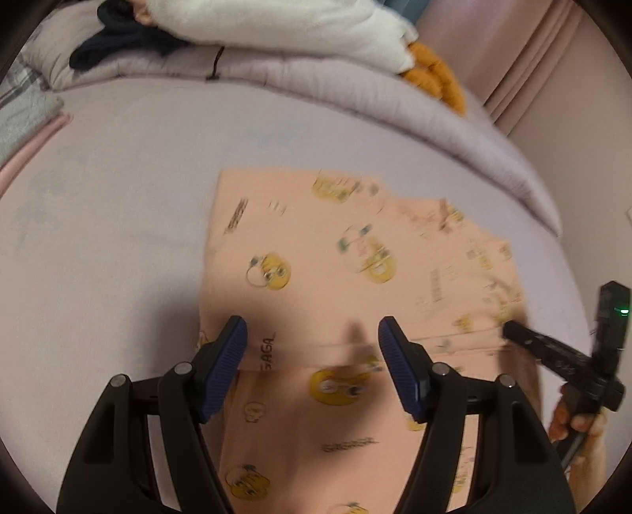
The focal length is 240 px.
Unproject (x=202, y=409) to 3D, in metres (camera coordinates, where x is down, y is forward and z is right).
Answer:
(0.047, 0.060, -0.036)

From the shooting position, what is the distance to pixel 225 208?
17.5cm

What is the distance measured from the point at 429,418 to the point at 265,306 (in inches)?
4.19

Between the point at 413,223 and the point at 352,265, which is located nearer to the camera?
the point at 352,265

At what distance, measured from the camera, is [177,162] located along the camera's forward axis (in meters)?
0.19

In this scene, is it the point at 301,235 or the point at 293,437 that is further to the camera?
the point at 301,235

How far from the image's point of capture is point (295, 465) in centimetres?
10.2

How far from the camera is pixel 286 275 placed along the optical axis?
0.505 feet

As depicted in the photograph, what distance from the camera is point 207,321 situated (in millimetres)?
127

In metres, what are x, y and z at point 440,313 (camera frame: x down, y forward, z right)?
(0.045, 0.179, 0.102)

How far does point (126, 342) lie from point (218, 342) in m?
0.08

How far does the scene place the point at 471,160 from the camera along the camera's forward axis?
388 millimetres

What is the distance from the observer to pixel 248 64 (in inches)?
11.41

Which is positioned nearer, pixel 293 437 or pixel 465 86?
pixel 293 437

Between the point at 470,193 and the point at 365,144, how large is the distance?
205 millimetres

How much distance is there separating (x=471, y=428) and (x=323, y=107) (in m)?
0.45

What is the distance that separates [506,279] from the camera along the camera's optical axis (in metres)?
0.24
